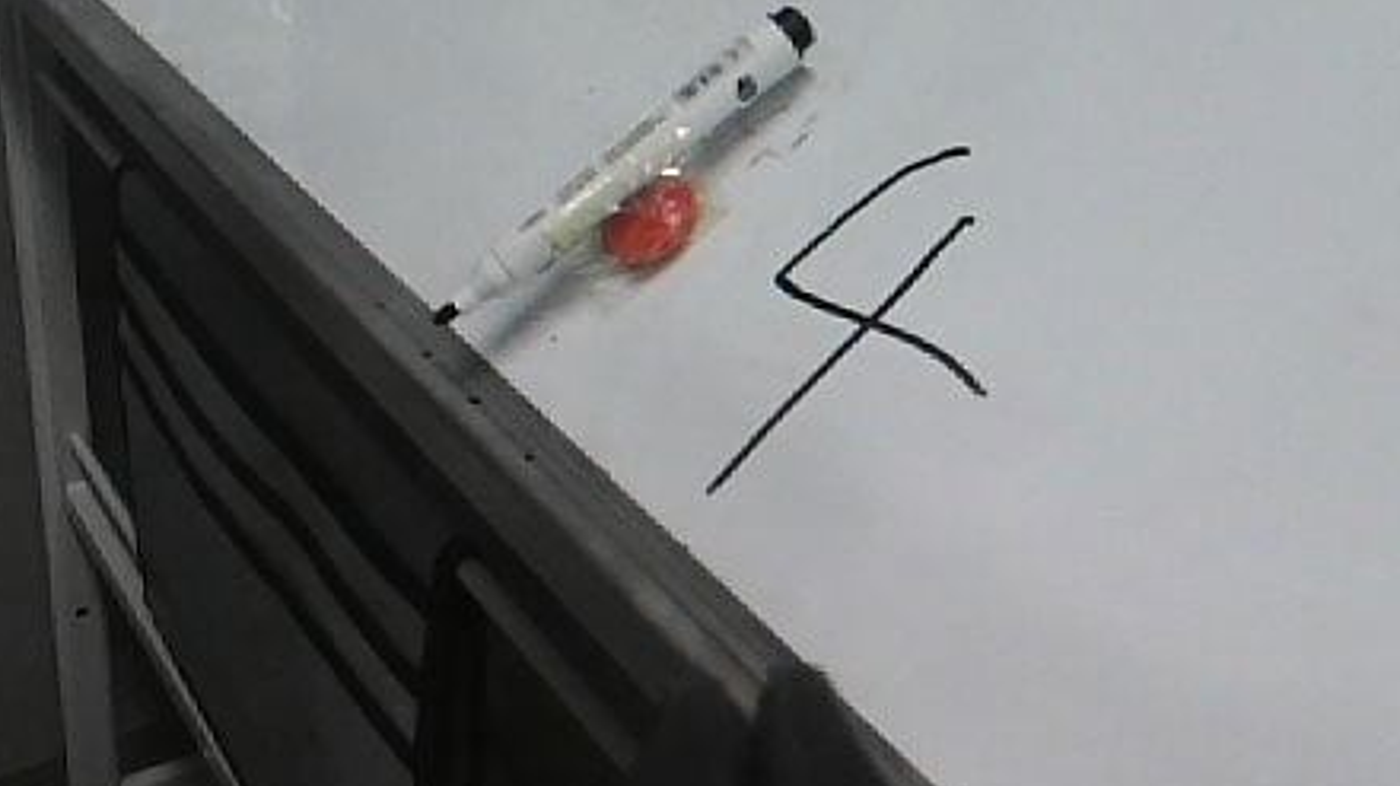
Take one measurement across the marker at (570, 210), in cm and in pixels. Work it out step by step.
Actual span ≈ 13.0 cm
Edge pixels: (434, 320), (807, 21)
Span in pixels = sqrt((807 - 434)^2 + (320 - 21)^2) = 478 px
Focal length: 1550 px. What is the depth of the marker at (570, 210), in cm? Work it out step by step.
Depth = focal length * actual span / span in pixels = 1550 * 13.0 / 478 = 42.2 cm
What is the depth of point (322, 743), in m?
0.704
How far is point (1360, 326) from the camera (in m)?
0.316
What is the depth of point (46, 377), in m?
1.105
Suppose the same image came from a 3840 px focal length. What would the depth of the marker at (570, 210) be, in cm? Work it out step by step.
Depth = focal length * actual span / span in pixels = 3840 * 13.0 / 478 = 104.4 cm
